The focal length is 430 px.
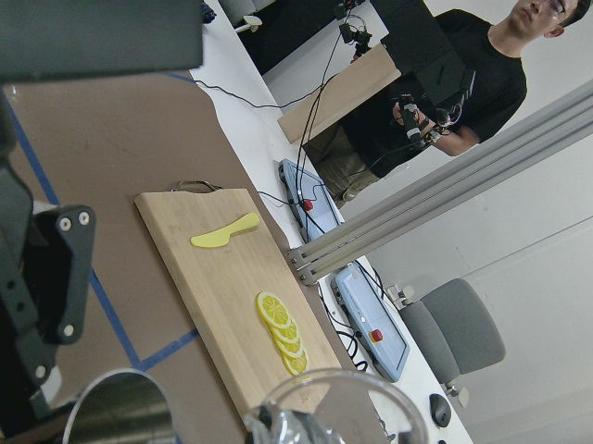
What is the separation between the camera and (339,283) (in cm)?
106.2

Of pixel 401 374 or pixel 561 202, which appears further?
pixel 561 202

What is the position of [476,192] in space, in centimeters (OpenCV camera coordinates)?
(25.7, -4.0, 61.5)

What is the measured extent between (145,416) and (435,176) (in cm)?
55.3

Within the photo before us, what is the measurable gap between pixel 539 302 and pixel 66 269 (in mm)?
2643

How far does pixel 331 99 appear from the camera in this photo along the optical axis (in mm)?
1323

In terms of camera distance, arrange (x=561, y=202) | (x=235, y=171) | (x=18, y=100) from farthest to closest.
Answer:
1. (x=561, y=202)
2. (x=235, y=171)
3. (x=18, y=100)

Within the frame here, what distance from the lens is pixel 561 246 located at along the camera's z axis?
89.46 inches

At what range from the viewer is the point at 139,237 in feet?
1.571

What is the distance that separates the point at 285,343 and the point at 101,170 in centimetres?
30.9

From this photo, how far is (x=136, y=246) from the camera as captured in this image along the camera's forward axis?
0.468 metres

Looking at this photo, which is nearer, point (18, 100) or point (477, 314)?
point (18, 100)

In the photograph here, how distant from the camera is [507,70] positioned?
152.0 centimetres

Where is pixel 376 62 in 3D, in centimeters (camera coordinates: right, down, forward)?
(23.2, -46.4, 125.5)

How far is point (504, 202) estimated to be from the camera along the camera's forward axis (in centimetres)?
234.6

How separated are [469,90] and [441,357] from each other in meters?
1.378

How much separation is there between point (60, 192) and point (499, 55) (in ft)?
5.131

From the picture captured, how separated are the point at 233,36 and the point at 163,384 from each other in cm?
132.3

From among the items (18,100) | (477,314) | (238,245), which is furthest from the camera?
(477,314)

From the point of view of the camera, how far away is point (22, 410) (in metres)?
0.164

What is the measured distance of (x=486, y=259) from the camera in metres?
2.430

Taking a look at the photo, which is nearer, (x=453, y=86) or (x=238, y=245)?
(x=238, y=245)

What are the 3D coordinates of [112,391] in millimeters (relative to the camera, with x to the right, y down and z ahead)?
(-67, 62, 154)
